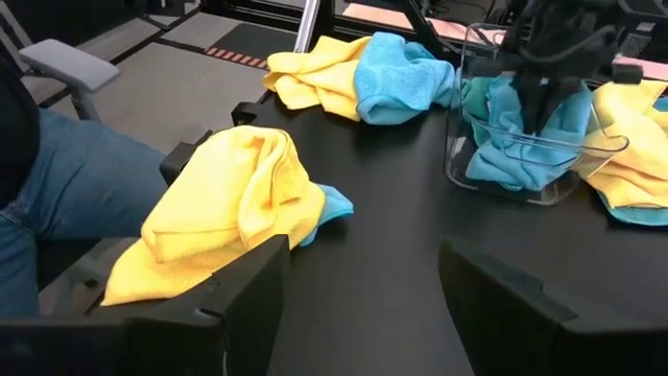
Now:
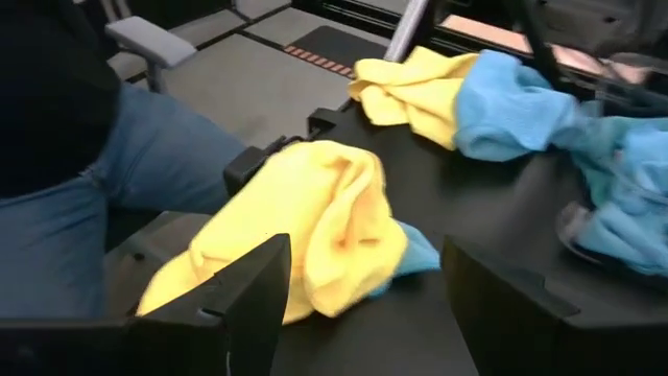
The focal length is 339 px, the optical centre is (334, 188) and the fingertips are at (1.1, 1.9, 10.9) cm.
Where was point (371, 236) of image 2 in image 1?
[291, 196]
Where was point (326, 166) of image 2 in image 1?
[246, 146]
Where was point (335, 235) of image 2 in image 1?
[260, 199]
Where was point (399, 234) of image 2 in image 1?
[318, 193]
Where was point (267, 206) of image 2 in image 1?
[201, 186]
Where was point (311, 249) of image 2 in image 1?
[241, 213]
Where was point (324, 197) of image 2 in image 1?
[247, 171]
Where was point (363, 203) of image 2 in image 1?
[281, 170]
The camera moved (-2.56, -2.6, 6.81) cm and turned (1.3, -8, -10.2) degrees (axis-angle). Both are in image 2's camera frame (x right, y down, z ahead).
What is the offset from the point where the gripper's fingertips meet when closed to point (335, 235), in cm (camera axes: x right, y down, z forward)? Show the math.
In image 1: (260, 199)
Lens distortion: small
With the camera's turn undone = (260, 199) rotated by (-1.3, 8, 10.2) degrees = (307, 198)
Disparity in y = 198 − 235 = -37 px
Pixels from centre = 198 − 188 = 10 px
Depth = (focal length × move down − pixels from centre × move ahead) / disparity = (339 × (-2.6) − 10 × 6.81) / (-37) = (-881.4 − 68.1) / (-37) = -949.5 / (-37) = 25.7 cm
Right of the camera = (x − centre x) × depth / focal length = (335 − 334) × 25.7 / 339 = 0.1 cm
Down from the camera = (y − centre y) × depth / focal length = (235 − 188) × 25.7 / 339 = 3.6 cm
Offset = (right, down, depth) − fingertips = (0.1, 3.6, 25.7) − (1.1, 1.9, 10.9) = (-1.0, 1.7, 14.8) cm
Would closing now pinch that exact spot? no
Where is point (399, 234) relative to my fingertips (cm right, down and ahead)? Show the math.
In image 1: (318, 193)
Lens distortion: small
With the camera's turn undone = (318, 193) rotated by (-1.3, 8, 10.2) degrees = (364, 202)
Disparity in x = 364 − 399 = -35 px
Pixels from centre = 364 − 334 = 30 px
Depth = (focal length × move right − pixels from centre × move ahead) / disparity = (339 × (-2.56) − 30 × 6.81) / (-35) = (-867.84 − 204.3) / (-35) = -1072.14 / (-35) = 30.6 cm
Right of the camera = (x − centre x) × depth / focal length = (399 − 334) × 30.6 / 339 = 5.9 cm
Down from the camera = (y − centre y) × depth / focal length = (234 − 188) × 30.6 / 339 = 4.2 cm
Offset = (right, down, depth) − fingertips = (5.9, 4.2, 30.6) − (1.1, 1.9, 10.9) = (4.8, 2.3, 19.7) cm
Would closing now pinch that exact spot? no
